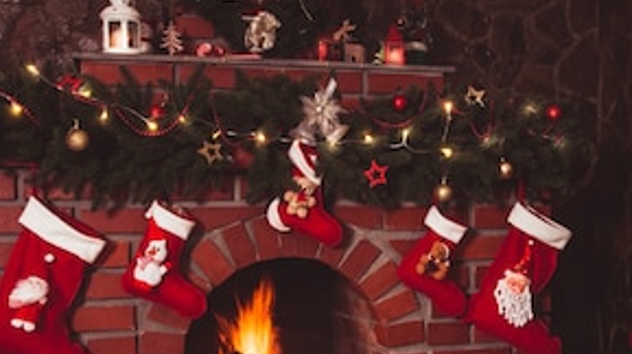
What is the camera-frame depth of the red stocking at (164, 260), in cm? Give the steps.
Opposite edges: (190, 217), (158, 304)
Physical size across the line of sight ≈ 29.1 cm
Size in the image = √((190 - 158)² + (304 - 217)²) = 93 px
Focal length ≈ 920 px
Distance = focal length · physical size / size in the image = 920 · 29.1 / 93 = 287.9 cm
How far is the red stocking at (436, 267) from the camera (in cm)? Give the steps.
Opposite edges: (437, 206), (437, 312)
Physical size across the line of sight ≈ 36.3 cm
Size in the image = 312 - 206 = 106 px
Distance = focal length · physical size / size in the image = 920 · 36.3 / 106 = 315.1 cm
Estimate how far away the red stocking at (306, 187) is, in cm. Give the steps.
Opposite edges: (303, 141), (304, 236)
Physical size across the line of sight ≈ 31.0 cm
Size in the image = √((304 - 303)² + (236 - 141)²) = 95 px
Distance = focal length · physical size / size in the image = 920 · 31.0 / 95 = 300.2 cm
